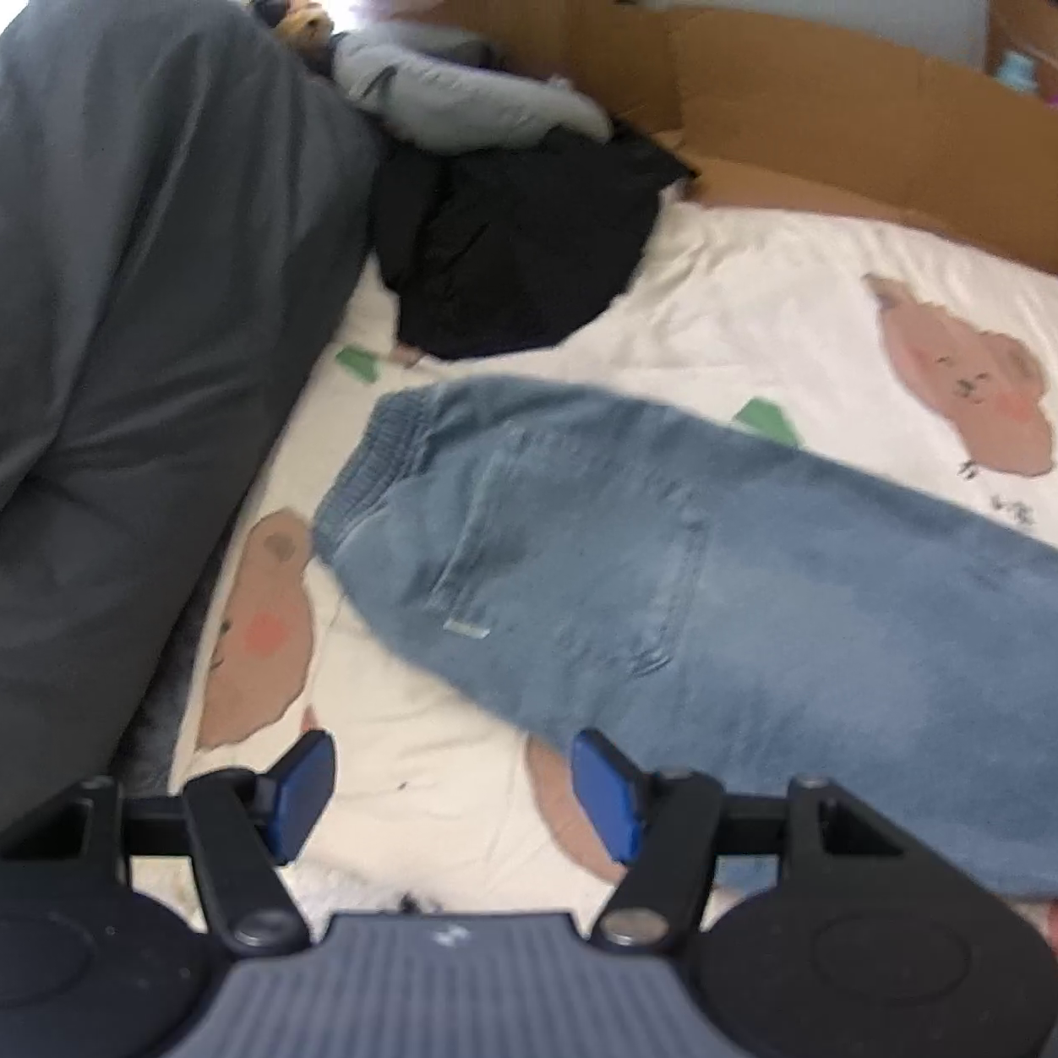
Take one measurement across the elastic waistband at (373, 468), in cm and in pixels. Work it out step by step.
True size ≈ 13.8 cm
Opposite edges: (323, 560), (419, 388)
Size in the image = √((419 − 323)² + (560 − 388)²) = 197 px
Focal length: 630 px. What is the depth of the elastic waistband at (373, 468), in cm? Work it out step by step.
Depth = focal length × true size / size in the image = 630 × 13.8 / 197 = 44.1 cm
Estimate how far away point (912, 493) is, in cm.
33.9
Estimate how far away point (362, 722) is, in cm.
43.0
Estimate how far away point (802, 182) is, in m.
0.533
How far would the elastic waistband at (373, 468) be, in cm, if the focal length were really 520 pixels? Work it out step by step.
Depth = focal length × true size / size in the image = 520 × 13.8 / 197 = 36.4 cm
